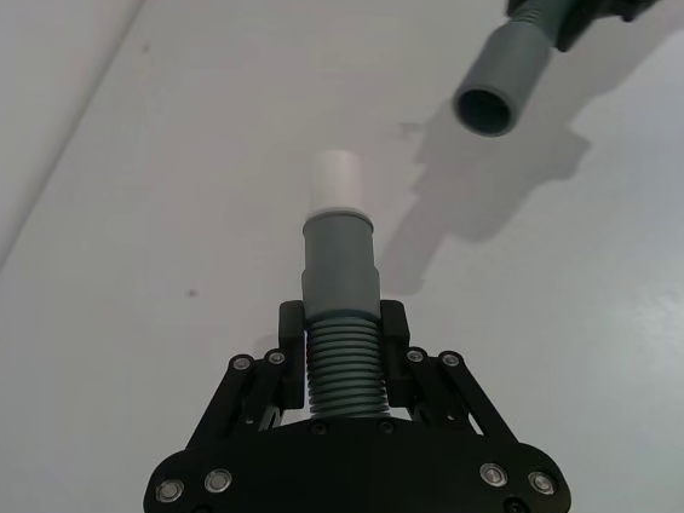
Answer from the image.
point (544, 179) depth value: 28.6 cm
point (516, 168) depth value: 29.3 cm
point (224, 156) depth value: 35.3 cm
point (505, 85) depth value: 19.2 cm
